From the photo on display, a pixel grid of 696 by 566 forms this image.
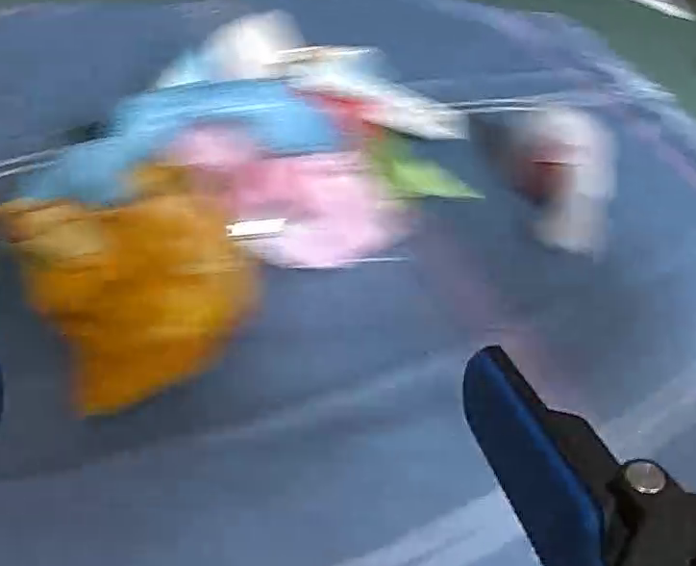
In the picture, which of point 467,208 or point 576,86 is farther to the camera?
point 576,86

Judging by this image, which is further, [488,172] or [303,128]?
[488,172]

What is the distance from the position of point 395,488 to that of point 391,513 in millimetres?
12

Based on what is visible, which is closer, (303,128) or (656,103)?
(303,128)

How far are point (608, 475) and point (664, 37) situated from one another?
1.011 meters

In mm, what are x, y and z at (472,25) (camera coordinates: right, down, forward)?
(159, -297, 649)

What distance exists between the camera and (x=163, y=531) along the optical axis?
21.0 cm

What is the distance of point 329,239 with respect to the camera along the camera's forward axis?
12.33 inches

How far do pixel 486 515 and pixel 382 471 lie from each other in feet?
0.172

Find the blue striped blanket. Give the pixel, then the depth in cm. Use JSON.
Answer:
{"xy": [158, 534], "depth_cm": 20.9}

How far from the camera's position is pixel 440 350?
306 mm

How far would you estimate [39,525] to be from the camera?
196 mm

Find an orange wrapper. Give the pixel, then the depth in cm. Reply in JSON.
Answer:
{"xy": [139, 295], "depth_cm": 24.2}

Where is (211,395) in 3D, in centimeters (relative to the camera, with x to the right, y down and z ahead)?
(-5.9, 5.1, 25.9)

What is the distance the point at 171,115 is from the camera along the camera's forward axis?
0.820ft

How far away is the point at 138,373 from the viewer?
23.8 cm

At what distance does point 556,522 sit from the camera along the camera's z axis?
83mm

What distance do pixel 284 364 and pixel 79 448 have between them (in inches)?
4.04

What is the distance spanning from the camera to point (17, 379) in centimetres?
23.7
